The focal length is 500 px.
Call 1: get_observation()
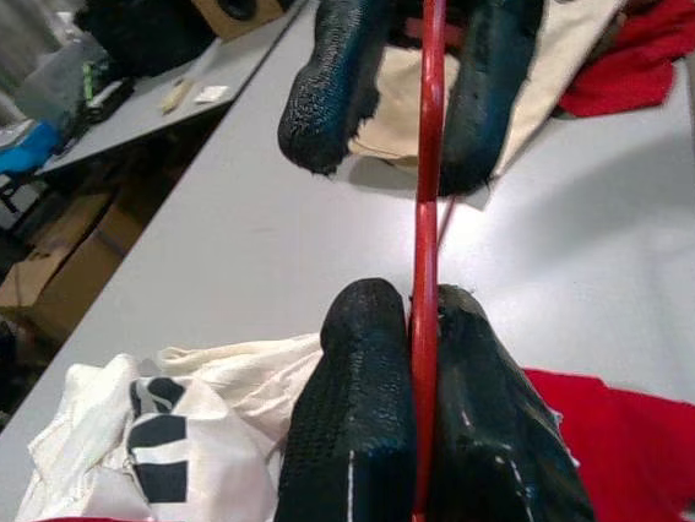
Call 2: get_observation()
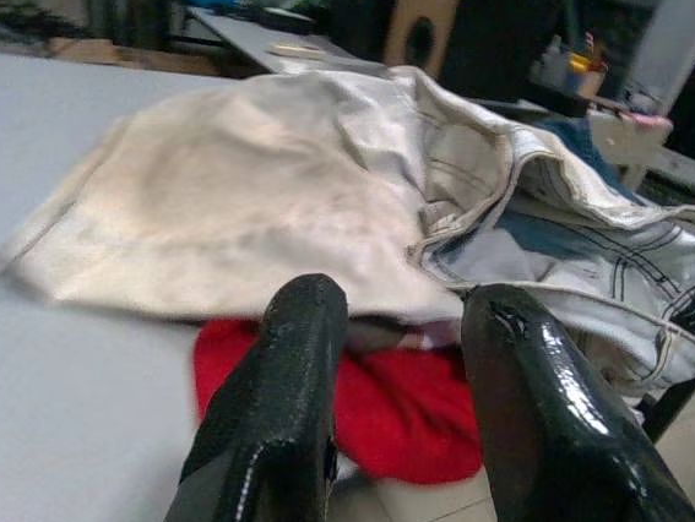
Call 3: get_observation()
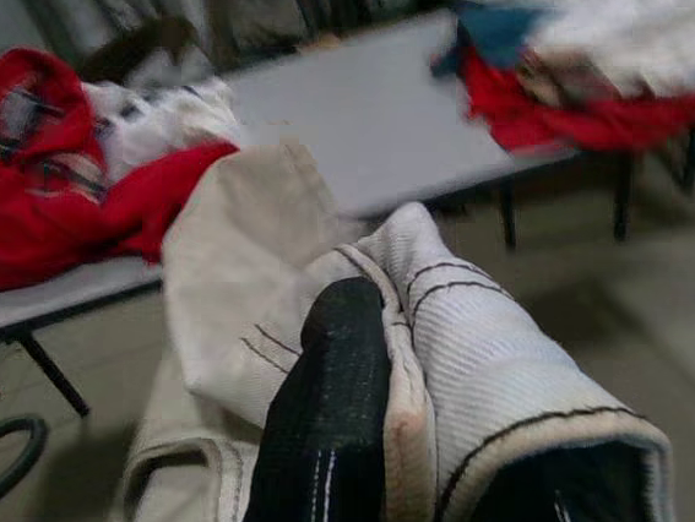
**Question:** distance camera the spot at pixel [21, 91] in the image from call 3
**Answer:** ~553 millimeters

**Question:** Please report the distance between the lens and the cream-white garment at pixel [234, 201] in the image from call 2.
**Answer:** ~345 millimeters

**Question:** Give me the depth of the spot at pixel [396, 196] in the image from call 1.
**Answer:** ~500 millimeters

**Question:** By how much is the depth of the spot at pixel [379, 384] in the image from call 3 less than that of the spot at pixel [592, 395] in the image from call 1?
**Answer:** 203 millimeters

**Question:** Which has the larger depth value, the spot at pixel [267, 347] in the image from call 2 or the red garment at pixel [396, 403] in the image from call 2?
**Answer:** The red garment at pixel [396, 403] in the image from call 2

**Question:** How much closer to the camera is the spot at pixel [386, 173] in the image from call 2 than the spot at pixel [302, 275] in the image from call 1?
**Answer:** 129 millimeters

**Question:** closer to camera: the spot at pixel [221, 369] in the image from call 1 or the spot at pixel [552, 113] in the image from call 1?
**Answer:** The spot at pixel [221, 369] in the image from call 1

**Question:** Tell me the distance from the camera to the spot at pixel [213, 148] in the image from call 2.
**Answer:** ~379 millimeters

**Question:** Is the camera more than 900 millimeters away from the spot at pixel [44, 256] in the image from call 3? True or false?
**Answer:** False

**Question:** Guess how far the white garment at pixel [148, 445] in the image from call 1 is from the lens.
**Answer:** ~317 millimeters

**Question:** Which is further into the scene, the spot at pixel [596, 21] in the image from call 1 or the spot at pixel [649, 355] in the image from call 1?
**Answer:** The spot at pixel [596, 21] in the image from call 1

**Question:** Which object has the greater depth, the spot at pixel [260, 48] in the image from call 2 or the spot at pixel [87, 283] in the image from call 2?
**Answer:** The spot at pixel [260, 48] in the image from call 2

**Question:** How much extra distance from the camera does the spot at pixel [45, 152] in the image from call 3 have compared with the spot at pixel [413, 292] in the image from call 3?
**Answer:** ~418 millimeters

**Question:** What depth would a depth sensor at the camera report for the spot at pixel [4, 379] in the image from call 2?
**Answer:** ~213 millimeters

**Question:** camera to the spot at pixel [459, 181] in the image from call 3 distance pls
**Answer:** ~435 millimeters

